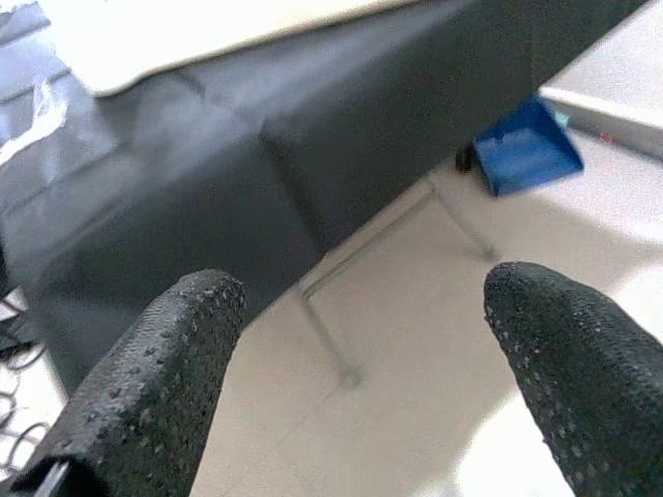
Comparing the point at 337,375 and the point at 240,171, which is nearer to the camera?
the point at 240,171

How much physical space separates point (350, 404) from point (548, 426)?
0.865 meters

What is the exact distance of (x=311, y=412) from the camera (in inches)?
35.11

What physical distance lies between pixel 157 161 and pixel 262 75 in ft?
0.360

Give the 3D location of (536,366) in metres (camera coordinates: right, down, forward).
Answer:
(0.039, 0.023, 0.080)

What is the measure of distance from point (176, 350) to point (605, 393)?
6.6 cm

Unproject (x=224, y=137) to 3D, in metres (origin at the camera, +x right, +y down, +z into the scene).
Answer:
(-0.072, -0.073, 0.281)

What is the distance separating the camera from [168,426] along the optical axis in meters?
0.062

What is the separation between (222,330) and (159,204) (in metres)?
0.199

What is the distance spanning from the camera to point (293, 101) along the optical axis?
0.293m

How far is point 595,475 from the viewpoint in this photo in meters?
0.065

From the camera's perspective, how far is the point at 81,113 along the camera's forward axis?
14.22 inches

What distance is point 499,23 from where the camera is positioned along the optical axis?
321mm

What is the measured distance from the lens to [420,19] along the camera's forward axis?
0.342 meters

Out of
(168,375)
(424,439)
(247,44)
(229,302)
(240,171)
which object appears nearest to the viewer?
(168,375)

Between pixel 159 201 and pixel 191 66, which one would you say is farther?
pixel 191 66

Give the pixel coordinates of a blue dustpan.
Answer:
[529, 155]

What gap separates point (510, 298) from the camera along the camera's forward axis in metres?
0.090
